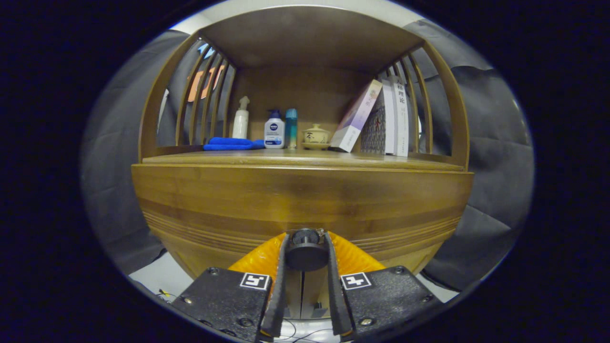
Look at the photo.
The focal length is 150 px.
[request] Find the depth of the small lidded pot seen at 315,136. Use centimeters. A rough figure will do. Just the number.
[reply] 41
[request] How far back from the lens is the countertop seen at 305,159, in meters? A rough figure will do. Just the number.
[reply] 0.15
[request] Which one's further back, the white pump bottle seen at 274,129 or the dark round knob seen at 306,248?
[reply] white pump bottle
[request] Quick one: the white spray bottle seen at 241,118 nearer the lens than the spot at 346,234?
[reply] no
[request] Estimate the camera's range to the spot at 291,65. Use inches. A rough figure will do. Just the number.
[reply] 16
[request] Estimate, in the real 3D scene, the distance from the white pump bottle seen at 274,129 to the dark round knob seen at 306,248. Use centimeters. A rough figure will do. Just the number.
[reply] 40
